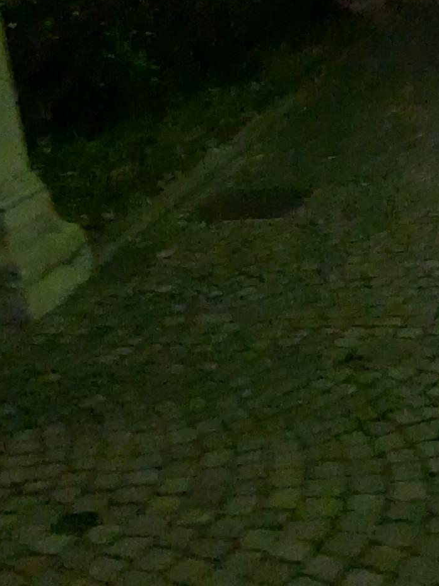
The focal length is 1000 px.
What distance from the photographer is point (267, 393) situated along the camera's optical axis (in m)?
3.33

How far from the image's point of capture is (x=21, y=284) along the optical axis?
14.6ft

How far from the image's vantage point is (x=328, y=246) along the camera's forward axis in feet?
15.4

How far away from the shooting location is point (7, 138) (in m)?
4.40

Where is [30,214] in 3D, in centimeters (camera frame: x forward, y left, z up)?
(453, 83, 35)

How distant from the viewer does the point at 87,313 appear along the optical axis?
436 centimetres

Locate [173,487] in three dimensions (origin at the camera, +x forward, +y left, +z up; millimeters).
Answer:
(2863, 131, -554)

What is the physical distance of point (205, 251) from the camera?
495 centimetres

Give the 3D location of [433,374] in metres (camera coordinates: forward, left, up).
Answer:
(3.26, -0.70, -0.27)

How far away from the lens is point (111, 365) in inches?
149

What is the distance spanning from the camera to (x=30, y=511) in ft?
9.44

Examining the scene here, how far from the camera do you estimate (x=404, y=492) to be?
262 centimetres
